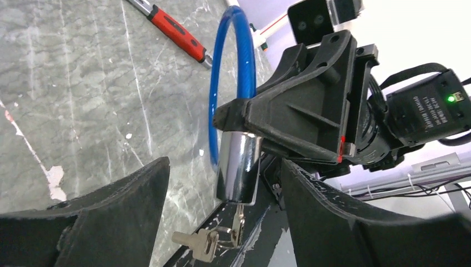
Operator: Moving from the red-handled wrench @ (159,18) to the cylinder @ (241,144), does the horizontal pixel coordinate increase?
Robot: Yes.
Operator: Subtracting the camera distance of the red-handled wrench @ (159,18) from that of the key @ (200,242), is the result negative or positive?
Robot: Negative.
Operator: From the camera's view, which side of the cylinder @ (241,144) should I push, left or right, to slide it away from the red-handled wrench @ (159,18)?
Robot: Left.
